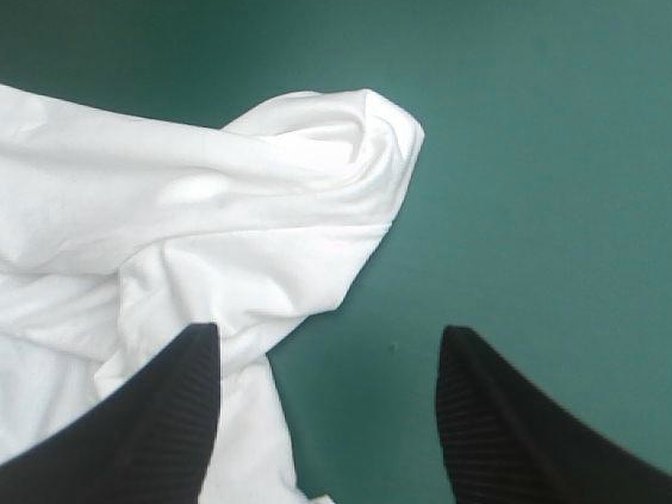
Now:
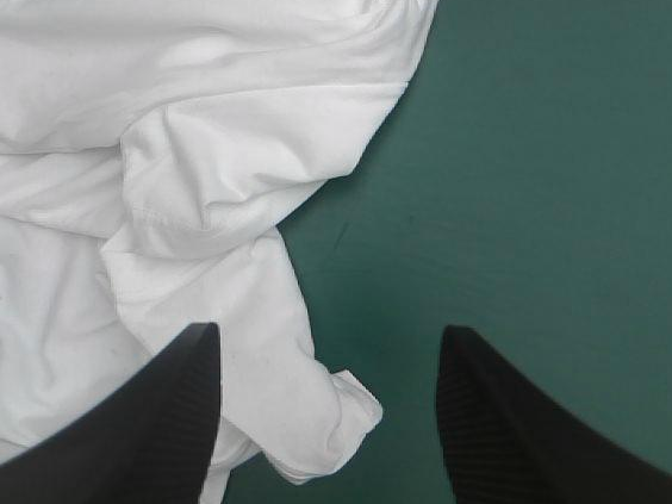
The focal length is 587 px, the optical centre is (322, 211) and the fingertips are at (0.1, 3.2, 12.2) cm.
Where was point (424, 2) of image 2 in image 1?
[407, 153]
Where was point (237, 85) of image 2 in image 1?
[232, 225]
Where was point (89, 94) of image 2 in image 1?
[91, 224]
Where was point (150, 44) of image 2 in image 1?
[151, 179]
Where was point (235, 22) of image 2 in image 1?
[232, 165]
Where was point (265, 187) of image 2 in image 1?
[255, 321]
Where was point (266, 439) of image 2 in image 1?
out of view
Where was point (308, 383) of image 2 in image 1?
out of view
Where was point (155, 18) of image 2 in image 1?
[157, 156]
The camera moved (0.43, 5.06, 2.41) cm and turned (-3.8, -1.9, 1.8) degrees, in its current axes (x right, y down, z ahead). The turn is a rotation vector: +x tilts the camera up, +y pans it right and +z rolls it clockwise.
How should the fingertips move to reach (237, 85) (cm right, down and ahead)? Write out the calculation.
Match in image 1: (232, 225)
Lens distortion: small
Corrected for the turn = (232, 225) rotated by (3.8, 1.9, -1.8) degrees = (252, 189)
Shift in y = 189 - 85 = 104 px
Pixels from centre = 189 - 211 = -22 px
Depth = (focal length × move down - pixels from centre × move ahead) / shift = (587 × 5.06 - (-22) × 2.41) / 104 = (2970.22 - (-53.02)) / 104 = 3023.24 / 104 = 29.1 cm
Right of the camera = (x - centre x) × depth / focal length = (237 - 322) × 29.1 / 587 = -4.2 cm
Down from the camera = (y - centre y) × depth / focal length = (85 - 211) × 29.1 / 587 = -6.2 cm
From the fingertips = (right, down, depth) - fingertips = (-4.2, -6.2, 29.1) - (0.1, 3.2, 12.2) = (-4.3, -9.4, 16.9) cm
Would closing now pinch that exact spot? no
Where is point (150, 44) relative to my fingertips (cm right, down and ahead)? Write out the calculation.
Match in image 1: (151, 179)
Lens distortion: small
Corrected for the turn = (151, 179) rotated by (3.8, 1.9, -1.8) degrees = (170, 145)
Shift in y = 145 - 44 = 101 px
Pixels from centre = 145 - 211 = -66 px
Depth = (focal length × move down - pixels from centre × move ahead) / shift = (587 × 5.06 - (-66) × 2.41) / 101 = (2970.22 - (-159.06)) / 101 = 3129.28 / 101 = 31.0 cm
Right of the camera = (x - centre x) × depth / focal length = (150 - 322) × 31.0 / 587 = -9.1 cm
Down from the camera = (y - centre y) × depth / focal length = (44 - 211) × 31.0 / 587 = -8.8 cm
From the fingertips = (right, down, depth) - fingertips = (-9.1, -8.8, 31.0) - (0.1, 3.2, 12.2) = (-9.2, -12.0, 18.8) cm
Would closing now pinch that exact spot? no
